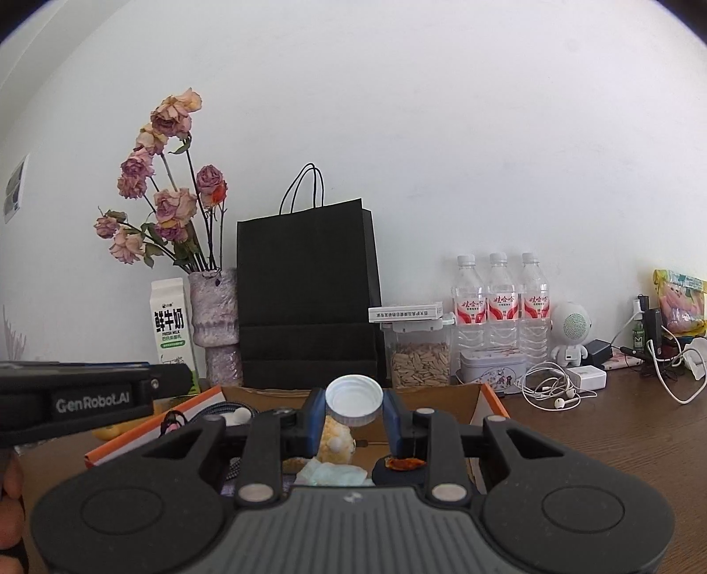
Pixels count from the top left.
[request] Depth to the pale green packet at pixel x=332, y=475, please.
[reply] Maybe 18.4 centimeters.
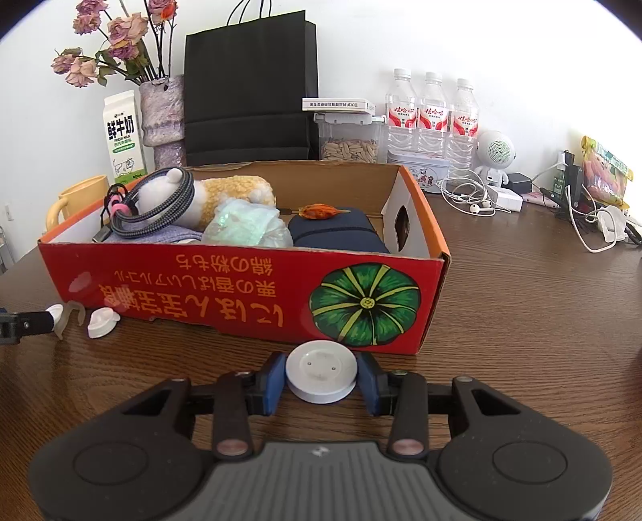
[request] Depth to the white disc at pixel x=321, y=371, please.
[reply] Maybe 14.0 centimeters.
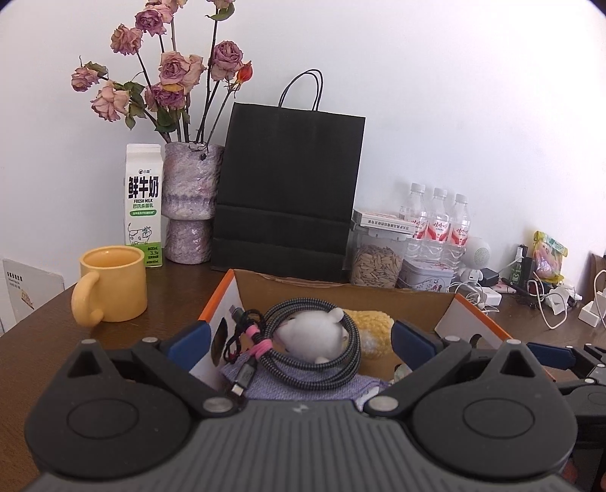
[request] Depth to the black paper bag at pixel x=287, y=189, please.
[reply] Maybe 50.8 centimeters.
